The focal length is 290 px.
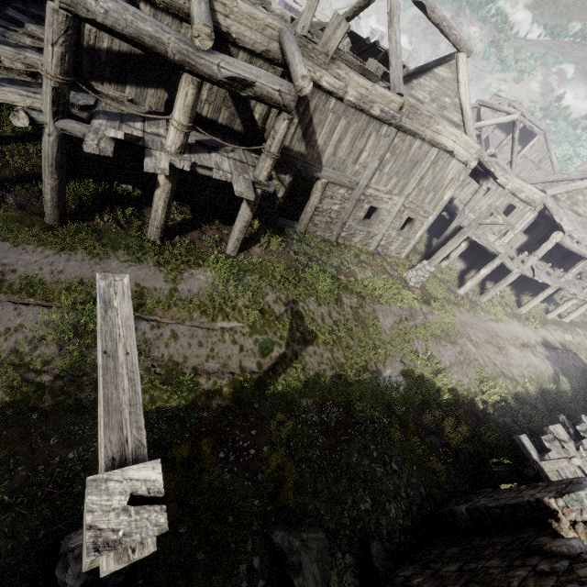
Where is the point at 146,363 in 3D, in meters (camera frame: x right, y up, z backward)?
(-3.09, -1.47, -6.16)

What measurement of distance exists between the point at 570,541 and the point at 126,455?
589 centimetres

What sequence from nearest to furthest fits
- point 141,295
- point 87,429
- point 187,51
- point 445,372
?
point 87,429
point 187,51
point 141,295
point 445,372

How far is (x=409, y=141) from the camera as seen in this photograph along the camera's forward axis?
37.0 ft

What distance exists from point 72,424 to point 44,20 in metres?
12.4

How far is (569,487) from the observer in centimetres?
507

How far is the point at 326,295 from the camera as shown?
10227mm

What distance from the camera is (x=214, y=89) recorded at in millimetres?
8242

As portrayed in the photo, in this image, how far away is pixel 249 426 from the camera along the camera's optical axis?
652 centimetres

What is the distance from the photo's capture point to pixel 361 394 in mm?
8391

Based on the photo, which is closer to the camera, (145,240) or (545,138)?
(145,240)

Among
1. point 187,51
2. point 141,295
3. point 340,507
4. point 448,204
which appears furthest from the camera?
point 448,204

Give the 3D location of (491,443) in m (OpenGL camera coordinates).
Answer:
(6.51, -4.94, -9.67)

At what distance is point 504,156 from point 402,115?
3619 centimetres

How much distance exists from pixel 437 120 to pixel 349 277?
664cm

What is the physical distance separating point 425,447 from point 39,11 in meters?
18.0

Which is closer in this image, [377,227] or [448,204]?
[377,227]

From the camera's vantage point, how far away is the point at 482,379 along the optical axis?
1195 cm

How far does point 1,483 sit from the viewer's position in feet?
14.3

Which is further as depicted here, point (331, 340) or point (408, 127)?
point (408, 127)

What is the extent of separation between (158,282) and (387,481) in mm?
7598

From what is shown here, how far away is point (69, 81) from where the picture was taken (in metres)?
5.69

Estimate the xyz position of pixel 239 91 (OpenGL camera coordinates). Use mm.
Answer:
(-1219, 4595, -6668)
